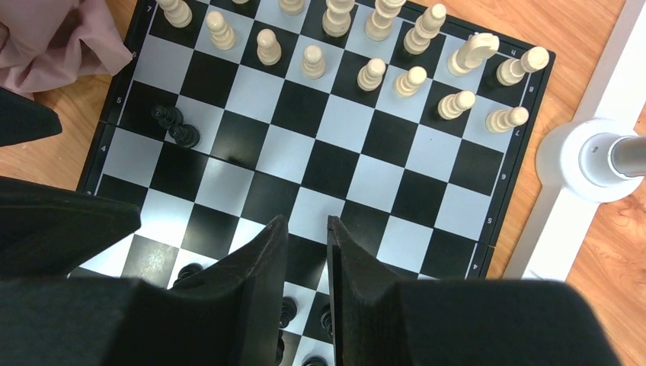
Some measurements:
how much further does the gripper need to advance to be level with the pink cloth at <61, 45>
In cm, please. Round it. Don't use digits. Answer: Eleven centimetres
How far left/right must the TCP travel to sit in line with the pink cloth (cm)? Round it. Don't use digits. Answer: Fifteen centimetres to the left
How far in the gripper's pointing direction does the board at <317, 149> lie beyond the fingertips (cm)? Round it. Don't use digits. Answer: Eight centimetres
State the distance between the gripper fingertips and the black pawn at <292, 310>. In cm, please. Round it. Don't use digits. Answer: Nine centimetres
